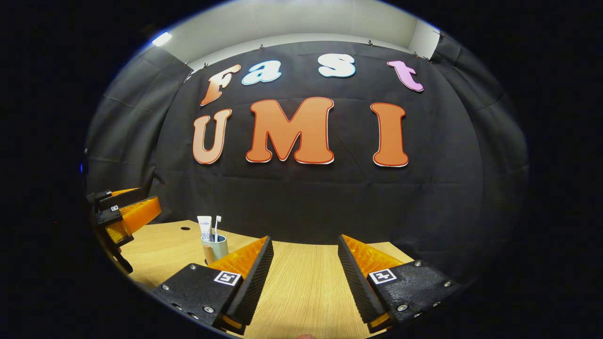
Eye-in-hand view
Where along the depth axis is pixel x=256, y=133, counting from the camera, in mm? about 585 millimeters
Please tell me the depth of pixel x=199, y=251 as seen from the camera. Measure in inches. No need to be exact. about 15 inches
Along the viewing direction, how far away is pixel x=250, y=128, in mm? about 595 millimeters
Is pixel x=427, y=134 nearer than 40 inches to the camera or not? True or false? true
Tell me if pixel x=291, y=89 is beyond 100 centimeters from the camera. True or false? false
